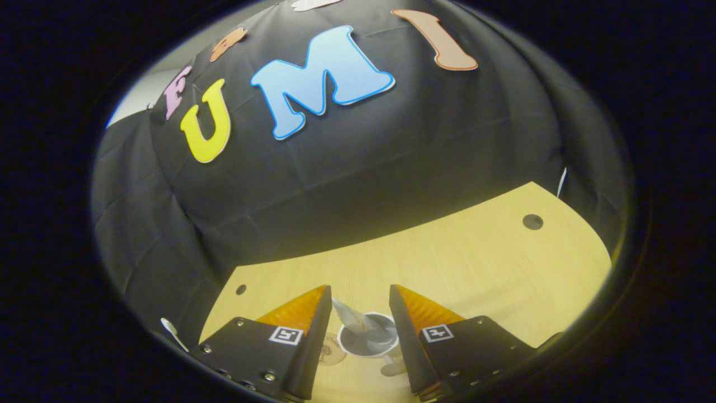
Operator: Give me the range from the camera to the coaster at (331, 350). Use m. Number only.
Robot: 0.220
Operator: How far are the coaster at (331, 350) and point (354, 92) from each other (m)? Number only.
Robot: 0.567
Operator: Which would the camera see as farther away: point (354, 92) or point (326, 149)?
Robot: point (326, 149)
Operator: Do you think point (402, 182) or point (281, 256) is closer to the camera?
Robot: point (402, 182)
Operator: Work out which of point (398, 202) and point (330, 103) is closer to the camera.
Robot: point (330, 103)
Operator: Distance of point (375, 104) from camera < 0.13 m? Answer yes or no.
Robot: No.
